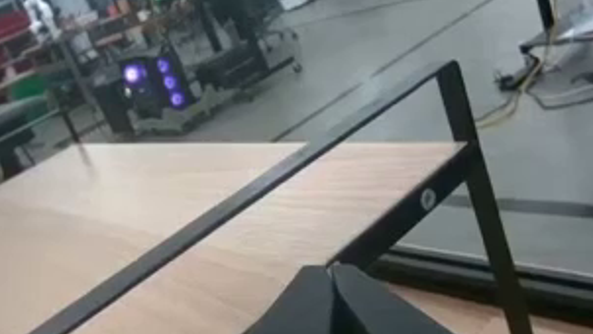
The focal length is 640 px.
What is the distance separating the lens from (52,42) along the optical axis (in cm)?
438.0

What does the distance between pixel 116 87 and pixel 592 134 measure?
3.23 meters

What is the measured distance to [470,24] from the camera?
4.40m

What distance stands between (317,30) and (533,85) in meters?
2.26

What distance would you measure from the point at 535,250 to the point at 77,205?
185.8cm

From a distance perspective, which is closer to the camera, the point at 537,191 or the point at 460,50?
the point at 537,191

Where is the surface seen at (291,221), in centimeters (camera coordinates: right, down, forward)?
(-0.2, 2.0, 23.7)

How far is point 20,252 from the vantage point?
0.32m

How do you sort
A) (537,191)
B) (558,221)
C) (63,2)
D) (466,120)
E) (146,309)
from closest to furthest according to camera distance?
(146,309) → (466,120) → (558,221) → (537,191) → (63,2)

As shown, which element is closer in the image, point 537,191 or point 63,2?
point 537,191

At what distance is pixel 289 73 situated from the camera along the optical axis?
16.036 feet

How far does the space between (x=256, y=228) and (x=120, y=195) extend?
0.14m

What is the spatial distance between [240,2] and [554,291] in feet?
15.11

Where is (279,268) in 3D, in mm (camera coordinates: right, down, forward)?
(-6, 33, 209)

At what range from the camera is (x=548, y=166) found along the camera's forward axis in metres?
2.45

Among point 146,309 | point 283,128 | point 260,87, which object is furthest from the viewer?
point 260,87

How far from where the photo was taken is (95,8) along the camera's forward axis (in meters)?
4.45

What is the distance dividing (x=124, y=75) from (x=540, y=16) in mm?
2778

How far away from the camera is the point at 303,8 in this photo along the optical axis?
17.186 feet

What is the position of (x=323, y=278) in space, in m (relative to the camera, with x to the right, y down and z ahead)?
(0.004, 0.017, 0.097)

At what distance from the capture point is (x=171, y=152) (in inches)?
16.26

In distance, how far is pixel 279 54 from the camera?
5.07 metres
